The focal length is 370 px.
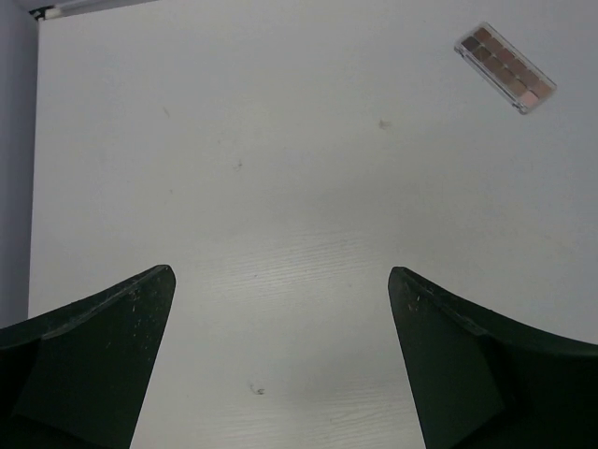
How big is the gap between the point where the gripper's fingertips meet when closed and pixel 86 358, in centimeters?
7.8

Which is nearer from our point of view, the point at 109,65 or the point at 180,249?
the point at 180,249

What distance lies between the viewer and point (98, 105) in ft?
1.683

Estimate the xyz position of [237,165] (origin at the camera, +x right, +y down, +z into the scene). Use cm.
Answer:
(-7.4, -8.5, 47.2)

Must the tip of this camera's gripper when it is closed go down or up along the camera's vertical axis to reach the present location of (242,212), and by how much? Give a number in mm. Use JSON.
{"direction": "up", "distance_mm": 39}

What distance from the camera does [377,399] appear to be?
0.395 meters

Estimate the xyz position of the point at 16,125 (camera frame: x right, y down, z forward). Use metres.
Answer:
(-0.400, -0.150, 0.517)

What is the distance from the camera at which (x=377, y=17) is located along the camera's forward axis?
504 mm

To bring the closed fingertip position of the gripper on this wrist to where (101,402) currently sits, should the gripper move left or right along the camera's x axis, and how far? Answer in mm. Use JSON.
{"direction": "left", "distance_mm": 45}

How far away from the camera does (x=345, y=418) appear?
0.394 meters

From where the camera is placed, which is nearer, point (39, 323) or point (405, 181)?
point (39, 323)

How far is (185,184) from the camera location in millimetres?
473

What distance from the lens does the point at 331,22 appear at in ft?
1.669

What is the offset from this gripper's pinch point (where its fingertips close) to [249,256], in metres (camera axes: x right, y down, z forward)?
(-0.049, 0.015, 0.295)

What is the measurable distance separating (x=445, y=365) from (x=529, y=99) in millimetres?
487

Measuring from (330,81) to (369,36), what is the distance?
88mm

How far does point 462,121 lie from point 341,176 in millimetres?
169

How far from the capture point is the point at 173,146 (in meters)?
0.487

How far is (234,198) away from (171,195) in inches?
3.32

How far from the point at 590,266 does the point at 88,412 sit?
0.498 metres

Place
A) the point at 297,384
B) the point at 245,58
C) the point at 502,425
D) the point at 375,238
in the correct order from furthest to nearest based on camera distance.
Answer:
1. the point at 245,58
2. the point at 375,238
3. the point at 297,384
4. the point at 502,425

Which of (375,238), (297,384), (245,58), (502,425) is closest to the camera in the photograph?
(502,425)

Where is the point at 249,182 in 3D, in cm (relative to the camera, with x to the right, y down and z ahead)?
(-5.8, -6.1, 46.6)

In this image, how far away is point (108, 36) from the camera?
53.9cm

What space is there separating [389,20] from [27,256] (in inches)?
23.09

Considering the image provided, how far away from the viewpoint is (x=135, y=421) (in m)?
0.115

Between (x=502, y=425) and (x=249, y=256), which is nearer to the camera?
(x=502, y=425)
